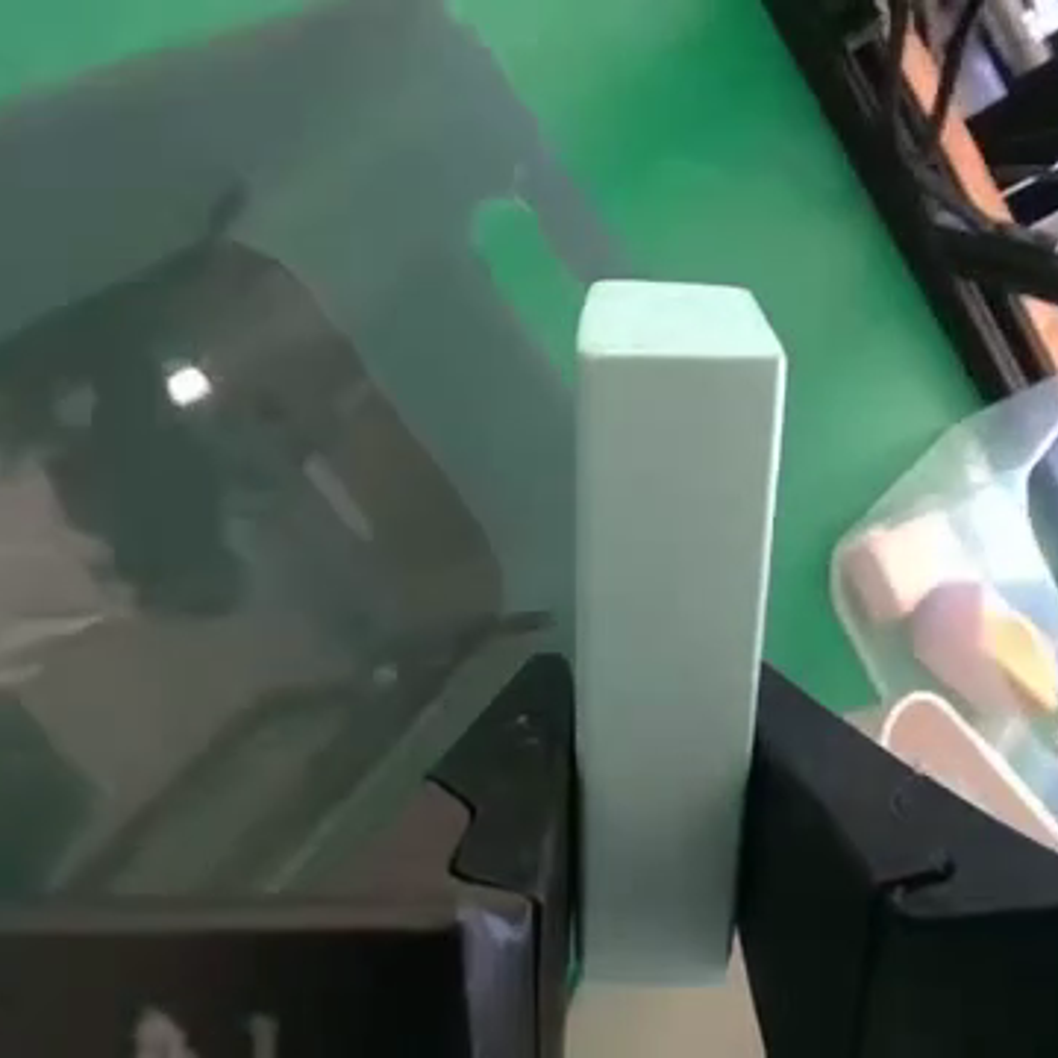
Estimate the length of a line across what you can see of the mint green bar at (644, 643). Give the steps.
Physical size ≈ 1.5 cm
Edges: (577, 643), (762, 644)
Apparent size = √((762 − 577)² + (644 − 643)²) = 185 px
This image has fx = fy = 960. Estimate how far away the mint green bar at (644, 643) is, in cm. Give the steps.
Distance = focal length × physical size ÷ apparent size = 960 × 1.5 ÷ 185 = 7.8 cm
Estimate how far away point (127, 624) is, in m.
0.189
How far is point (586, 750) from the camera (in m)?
0.079
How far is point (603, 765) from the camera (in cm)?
8.0
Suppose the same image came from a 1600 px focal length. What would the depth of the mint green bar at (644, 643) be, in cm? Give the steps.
Distance = focal length × physical size ÷ apparent size = 1600 × 1.5 ÷ 185 = 13.0 cm
